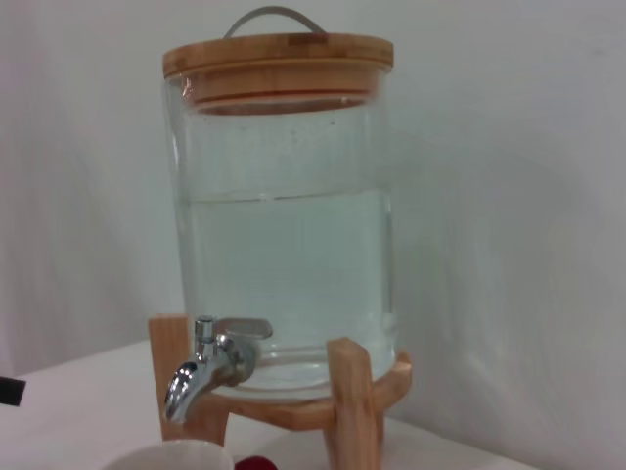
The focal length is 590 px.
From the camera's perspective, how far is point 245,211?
36.2 cm

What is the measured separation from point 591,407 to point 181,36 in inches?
23.96

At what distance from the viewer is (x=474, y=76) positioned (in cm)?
47.4

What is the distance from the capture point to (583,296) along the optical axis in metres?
0.438

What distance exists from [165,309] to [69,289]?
30.1cm

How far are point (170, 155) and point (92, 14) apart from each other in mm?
587

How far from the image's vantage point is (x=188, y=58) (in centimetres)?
35.0

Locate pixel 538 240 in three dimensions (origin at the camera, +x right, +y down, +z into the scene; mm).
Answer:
(167, 2, 457)

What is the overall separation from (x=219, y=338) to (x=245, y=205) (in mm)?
83

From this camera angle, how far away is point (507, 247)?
1.564ft

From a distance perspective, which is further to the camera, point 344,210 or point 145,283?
point 145,283

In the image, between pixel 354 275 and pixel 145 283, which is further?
pixel 145 283

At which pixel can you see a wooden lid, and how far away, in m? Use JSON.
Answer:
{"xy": [279, 61], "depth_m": 0.336}

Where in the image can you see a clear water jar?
(285, 265)

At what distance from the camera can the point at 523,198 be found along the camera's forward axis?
46.0 centimetres

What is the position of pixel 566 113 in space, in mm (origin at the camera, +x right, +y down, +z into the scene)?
(176, -89, 427)

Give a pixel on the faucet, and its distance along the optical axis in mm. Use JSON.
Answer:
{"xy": [207, 370], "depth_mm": 349}

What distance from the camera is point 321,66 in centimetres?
34.2

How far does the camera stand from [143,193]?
0.846 m
